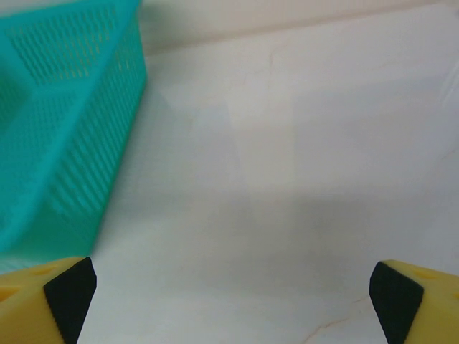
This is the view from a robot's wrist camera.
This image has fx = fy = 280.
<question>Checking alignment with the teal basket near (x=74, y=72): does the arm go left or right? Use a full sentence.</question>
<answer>For alignment with the teal basket near (x=74, y=72), the direction of travel is left.</answer>
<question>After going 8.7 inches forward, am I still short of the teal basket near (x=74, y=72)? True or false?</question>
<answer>true</answer>
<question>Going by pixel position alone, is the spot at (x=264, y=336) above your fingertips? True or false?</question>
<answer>False.</answer>
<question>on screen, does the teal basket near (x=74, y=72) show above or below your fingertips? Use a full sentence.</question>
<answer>The teal basket near (x=74, y=72) appears above the fingertips in the image.</answer>
